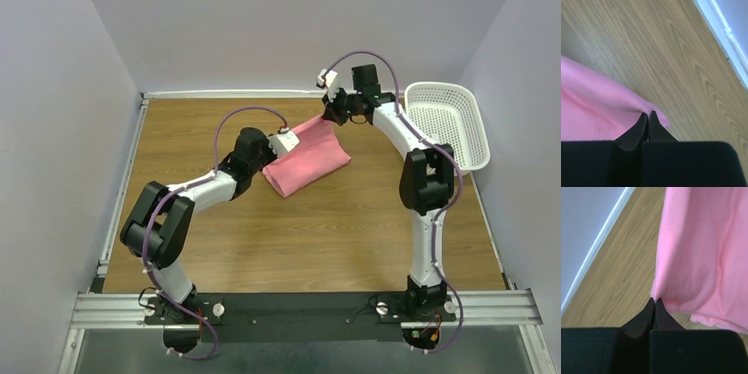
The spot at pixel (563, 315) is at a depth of 50 centimeters.
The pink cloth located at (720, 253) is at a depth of 20 centimeters.
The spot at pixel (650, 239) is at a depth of 32 centimeters.
